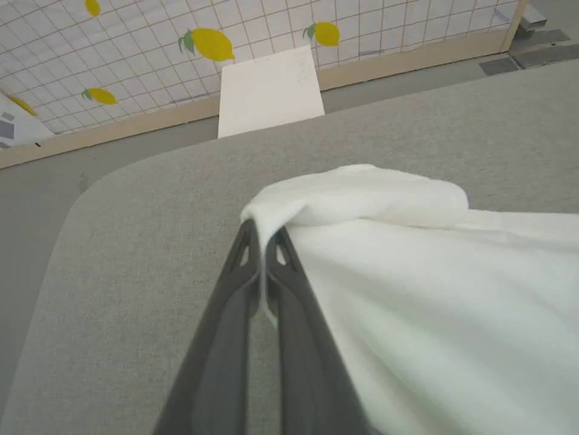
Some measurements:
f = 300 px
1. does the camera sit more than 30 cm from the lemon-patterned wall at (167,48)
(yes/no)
yes
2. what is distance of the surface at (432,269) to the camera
15.2 cm
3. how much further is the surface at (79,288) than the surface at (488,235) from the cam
6.3 cm
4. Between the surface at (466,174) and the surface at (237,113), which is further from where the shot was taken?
the surface at (237,113)
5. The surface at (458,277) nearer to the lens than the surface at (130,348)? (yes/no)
yes
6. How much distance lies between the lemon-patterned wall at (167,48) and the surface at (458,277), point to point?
73.7 cm
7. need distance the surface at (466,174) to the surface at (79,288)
32.0 cm
